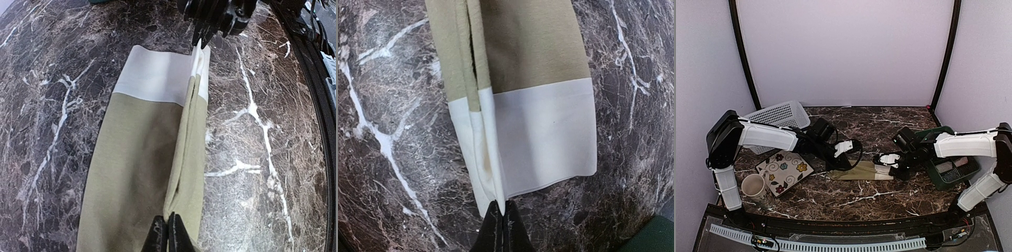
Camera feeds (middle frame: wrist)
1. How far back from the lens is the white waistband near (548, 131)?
The camera is 12.4 centimetres from the white waistband near (548, 131).
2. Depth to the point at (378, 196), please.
It's 11.7 centimetres away.
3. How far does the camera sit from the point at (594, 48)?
The point at (594, 48) sits about 12.3 centimetres away.
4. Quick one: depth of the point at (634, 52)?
Approximately 12.9 centimetres.
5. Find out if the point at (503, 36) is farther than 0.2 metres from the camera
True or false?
false
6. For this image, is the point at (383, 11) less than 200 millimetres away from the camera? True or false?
true
